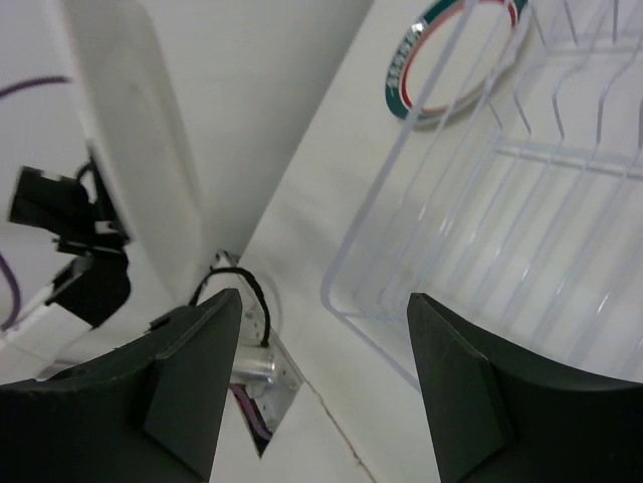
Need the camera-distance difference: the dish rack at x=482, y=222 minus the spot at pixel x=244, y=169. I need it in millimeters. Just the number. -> -439
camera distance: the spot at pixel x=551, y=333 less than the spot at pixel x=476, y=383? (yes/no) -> no
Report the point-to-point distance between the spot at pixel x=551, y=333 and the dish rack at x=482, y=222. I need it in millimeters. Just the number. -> 124
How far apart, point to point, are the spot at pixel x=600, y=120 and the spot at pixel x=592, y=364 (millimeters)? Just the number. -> 204
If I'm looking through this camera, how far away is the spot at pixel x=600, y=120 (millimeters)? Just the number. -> 334
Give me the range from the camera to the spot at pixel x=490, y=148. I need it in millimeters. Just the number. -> 415
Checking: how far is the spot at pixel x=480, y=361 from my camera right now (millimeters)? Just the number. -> 83
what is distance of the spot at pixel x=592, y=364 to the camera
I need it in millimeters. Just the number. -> 286
